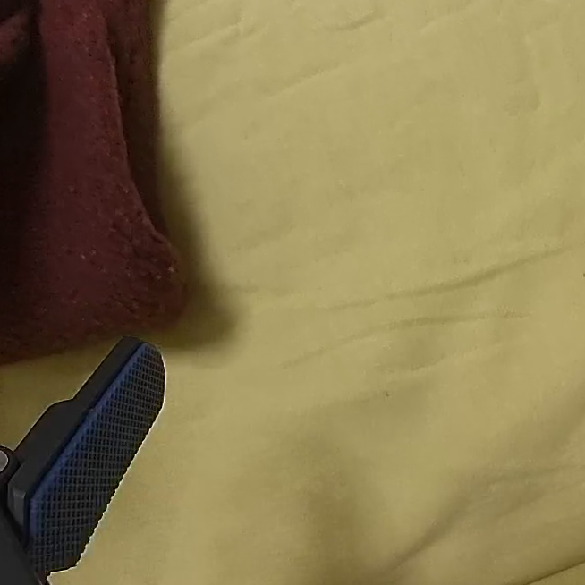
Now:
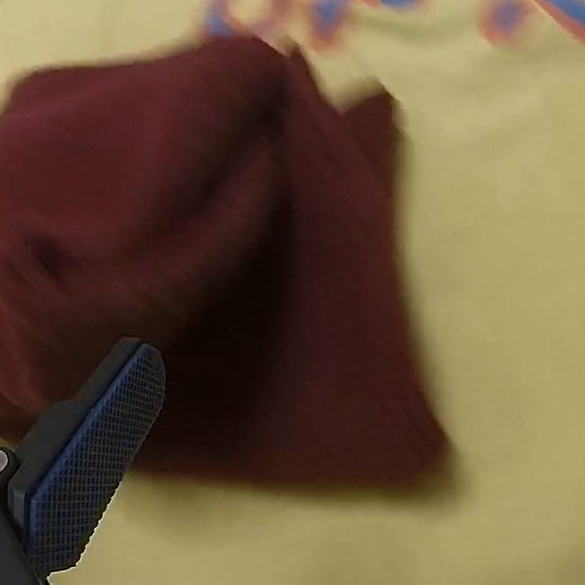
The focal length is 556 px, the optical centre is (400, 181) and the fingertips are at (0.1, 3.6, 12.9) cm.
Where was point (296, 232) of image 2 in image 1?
[44, 89]
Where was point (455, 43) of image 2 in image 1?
out of view
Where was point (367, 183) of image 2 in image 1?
[97, 23]
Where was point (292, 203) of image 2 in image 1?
[41, 63]
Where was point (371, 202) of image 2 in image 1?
[100, 38]
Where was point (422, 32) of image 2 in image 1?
out of view
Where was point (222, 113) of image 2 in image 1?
out of view
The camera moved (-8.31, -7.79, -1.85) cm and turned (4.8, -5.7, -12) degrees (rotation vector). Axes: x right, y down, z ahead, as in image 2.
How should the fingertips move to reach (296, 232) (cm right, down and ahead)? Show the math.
Match in image 1: (44, 89)
Lens distortion: too large to triangulate
Estimated depth ≈ 26.1 cm
Right of the camera = (x - centre x) × depth / focal length = (296 - 400) × 26.1 / 556 = -4.9 cm
Down from the camera = (y - centre y) × depth / focal length = (232 - 181) × 26.1 / 556 = 2.4 cm
Offset = (right, down, depth) - fingertips = (-4.9, 2.4, 26.1) - (0.1, 3.6, 12.9) = (-5.0, -1.2, 13.2) cm
Between the fingers? no
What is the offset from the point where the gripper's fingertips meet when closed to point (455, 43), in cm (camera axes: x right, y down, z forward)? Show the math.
Match in image 1: out of view, so can't triangulate
Estimated depth ≈ 34.5 cm
Right of the camera ≈ 3.5 cm
Down from the camera ≈ -8.8 cm
Offset = (right, down, depth) - fingertips = (3.5, -8.8, 34.5) - (0.1, 3.6, 12.9) = (3.4, -12.4, 21.6) cm
Between the fingers? no
